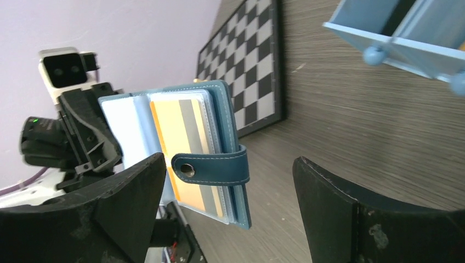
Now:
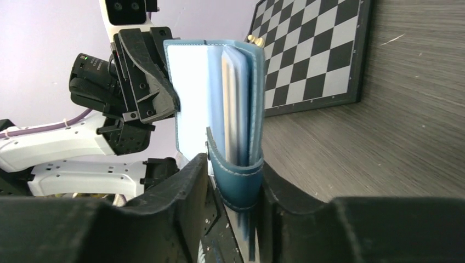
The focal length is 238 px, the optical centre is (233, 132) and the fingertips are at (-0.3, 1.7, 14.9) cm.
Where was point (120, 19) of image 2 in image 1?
[62, 82]
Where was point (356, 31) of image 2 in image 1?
[272, 65]
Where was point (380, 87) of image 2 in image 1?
[298, 105]
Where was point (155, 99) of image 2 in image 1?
[103, 148]
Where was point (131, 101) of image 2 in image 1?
[82, 154]
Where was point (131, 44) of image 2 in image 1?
[74, 103]
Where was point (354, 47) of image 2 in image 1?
[273, 77]
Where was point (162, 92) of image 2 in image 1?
[105, 141]
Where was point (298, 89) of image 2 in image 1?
[239, 117]
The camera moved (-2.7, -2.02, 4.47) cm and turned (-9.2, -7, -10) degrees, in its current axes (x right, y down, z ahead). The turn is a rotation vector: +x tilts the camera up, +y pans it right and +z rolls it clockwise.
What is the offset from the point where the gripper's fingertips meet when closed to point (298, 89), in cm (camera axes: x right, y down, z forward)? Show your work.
Match in image 1: (239, 117)
Lens distortion: small
Without the rotation = (239, 117) rotated by (9.2, 7, 10) degrees = (275, 82)
Disparity in x = 275 − 298 = -23 px
Pixels from centre = 275 − 233 = 42 px
Depth = (focal length × move right − pixels from centre × move ahead) ÷ disparity = (238 × (-2.7) − 42 × 4.47) ÷ (-23) = (-642.6 − 187.74) ÷ (-23) = -830.34 ÷ (-23) = 36.1 cm
Right of the camera = (x − centre x) × depth ÷ focal length = (298 − 233) × 36.1 ÷ 238 = 9.9 cm
Down from the camera = (y − centre y) × depth ÷ focal length = (89 − 132) × 36.1 ÷ 238 = -6.5 cm
From the fingertips = (right, down, depth) − fingertips = (9.9, -6.5, 36.1) − (-0.3, 1.7, 14.9) = (10.2, -8.2, 21.2) cm
Would closing now pinch that exact spot? no
